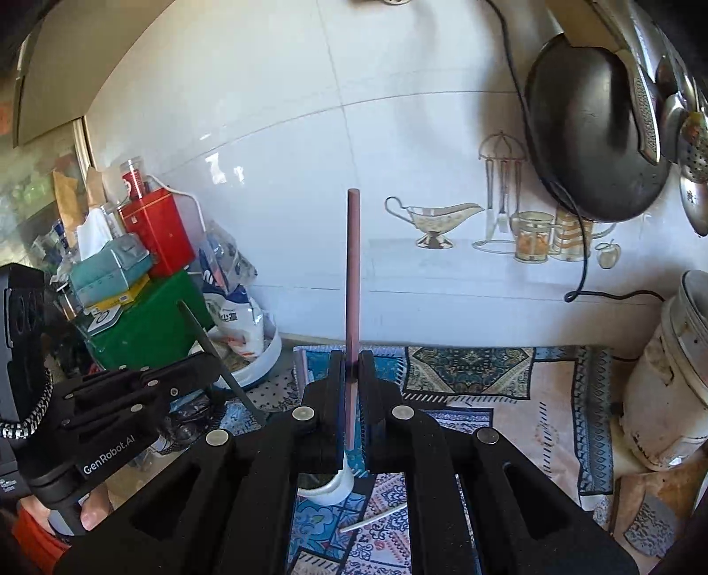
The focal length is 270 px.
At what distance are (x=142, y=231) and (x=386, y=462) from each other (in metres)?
0.628

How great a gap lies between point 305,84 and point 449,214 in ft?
0.874

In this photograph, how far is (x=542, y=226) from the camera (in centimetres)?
28.8

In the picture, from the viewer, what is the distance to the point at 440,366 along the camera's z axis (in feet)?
1.563

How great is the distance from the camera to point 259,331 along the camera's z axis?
46.7 centimetres

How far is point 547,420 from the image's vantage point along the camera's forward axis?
33.2 cm

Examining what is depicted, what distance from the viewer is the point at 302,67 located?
10.75 inches

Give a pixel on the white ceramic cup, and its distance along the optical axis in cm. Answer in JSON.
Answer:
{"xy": [338, 486], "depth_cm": 26.9}

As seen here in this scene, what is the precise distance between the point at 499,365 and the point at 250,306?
0.452 meters

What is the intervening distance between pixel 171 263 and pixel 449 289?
55.7 cm

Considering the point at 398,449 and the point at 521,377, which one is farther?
the point at 521,377

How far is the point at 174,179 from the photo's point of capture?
1.509 feet

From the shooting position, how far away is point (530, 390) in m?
0.391

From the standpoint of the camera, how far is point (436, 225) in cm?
35.1

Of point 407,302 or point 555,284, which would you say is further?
point 407,302

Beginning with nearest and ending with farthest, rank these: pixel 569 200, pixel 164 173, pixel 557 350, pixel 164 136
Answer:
pixel 569 200 < pixel 557 350 < pixel 164 136 < pixel 164 173

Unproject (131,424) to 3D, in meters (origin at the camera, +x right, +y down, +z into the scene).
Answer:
(-0.091, 0.056, 0.079)

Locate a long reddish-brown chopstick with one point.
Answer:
[352, 265]

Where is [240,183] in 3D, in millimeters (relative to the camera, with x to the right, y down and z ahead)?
(-181, -186, 418)
